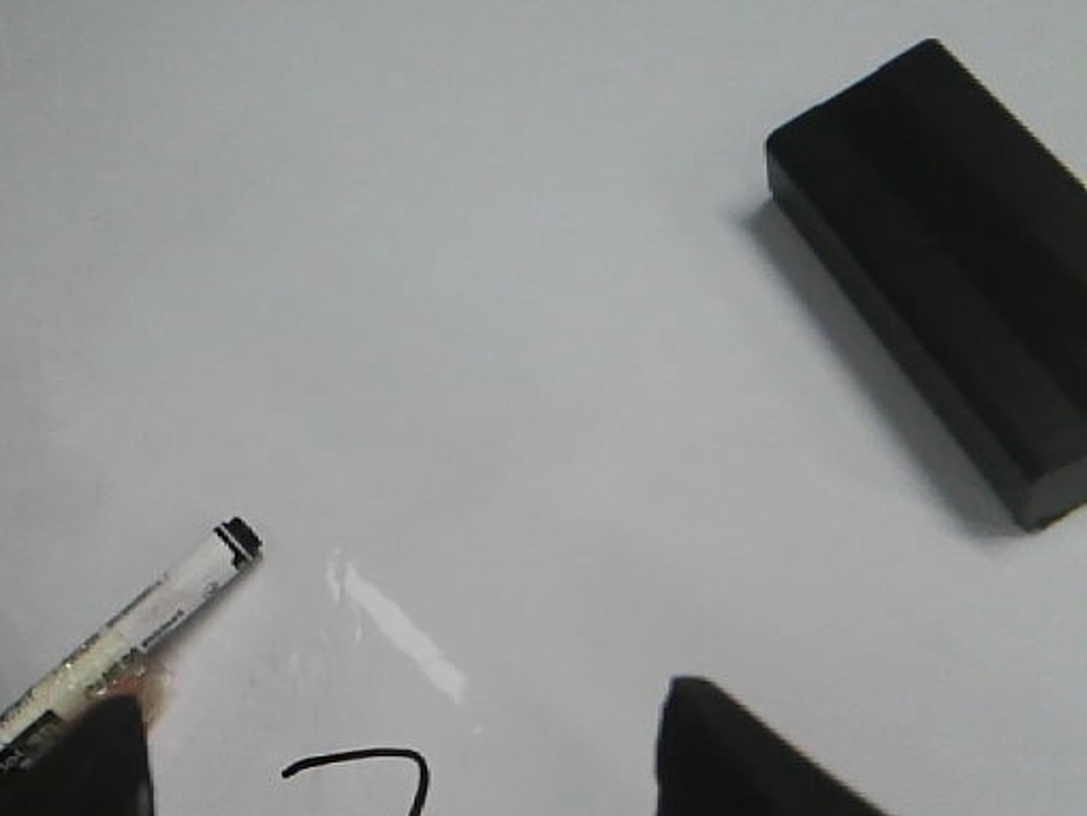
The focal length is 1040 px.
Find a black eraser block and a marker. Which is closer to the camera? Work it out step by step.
Black eraser block: at (938, 210), depth ~ 25.8 cm
Marker: at (101, 665), depth ~ 32.3 cm
Compare the depths: 25.8 < 32.3
Closer: black eraser block
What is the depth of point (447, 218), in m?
0.367
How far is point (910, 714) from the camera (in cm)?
23.9
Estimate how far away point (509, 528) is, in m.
0.305
